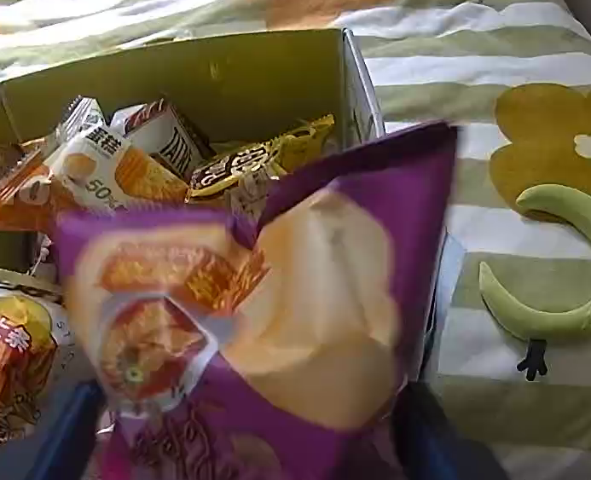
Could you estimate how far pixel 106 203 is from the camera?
21.6 centimetres

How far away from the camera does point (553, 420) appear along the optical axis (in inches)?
17.29

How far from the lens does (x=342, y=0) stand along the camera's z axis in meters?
0.79

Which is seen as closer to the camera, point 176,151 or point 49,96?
point 176,151

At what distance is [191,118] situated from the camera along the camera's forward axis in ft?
1.08

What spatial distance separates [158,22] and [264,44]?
0.63 metres

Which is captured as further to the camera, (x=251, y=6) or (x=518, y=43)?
(x=251, y=6)

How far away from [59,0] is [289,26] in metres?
0.55

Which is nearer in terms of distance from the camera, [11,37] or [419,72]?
[419,72]

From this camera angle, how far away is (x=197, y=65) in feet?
1.00

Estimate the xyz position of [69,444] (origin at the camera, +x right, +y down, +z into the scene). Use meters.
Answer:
(-0.042, 0.039, 0.086)

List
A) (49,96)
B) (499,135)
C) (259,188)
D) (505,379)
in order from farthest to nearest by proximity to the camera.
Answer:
(499,135) → (505,379) → (49,96) → (259,188)

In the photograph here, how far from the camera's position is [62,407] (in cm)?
9.2

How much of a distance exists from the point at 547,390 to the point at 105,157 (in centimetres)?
43.0

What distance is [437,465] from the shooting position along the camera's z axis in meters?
0.09

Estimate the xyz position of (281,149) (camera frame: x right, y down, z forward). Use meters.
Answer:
(-0.006, -0.039, 0.224)

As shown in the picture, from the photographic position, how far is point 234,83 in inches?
12.32

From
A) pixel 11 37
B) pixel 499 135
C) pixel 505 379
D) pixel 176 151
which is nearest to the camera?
pixel 176 151

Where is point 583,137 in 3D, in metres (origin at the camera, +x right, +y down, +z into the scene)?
(0.359, -0.127, 0.569)

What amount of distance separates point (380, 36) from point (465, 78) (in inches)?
6.25

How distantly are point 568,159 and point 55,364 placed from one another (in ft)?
1.90

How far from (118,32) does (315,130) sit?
0.73 meters

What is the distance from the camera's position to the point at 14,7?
0.98m
